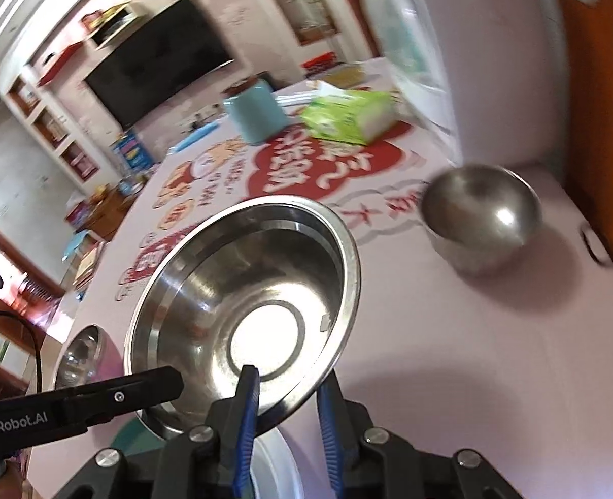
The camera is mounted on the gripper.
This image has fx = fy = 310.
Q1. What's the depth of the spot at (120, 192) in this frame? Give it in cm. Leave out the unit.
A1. 234.4

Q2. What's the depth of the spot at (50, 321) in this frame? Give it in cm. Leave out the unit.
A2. 262.7

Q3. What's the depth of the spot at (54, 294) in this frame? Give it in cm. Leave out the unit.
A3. 279.0

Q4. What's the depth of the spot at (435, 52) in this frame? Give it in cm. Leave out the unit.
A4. 22.4

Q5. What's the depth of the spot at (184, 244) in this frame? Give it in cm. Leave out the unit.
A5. 20.2

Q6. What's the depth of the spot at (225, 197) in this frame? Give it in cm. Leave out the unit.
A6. 54.4

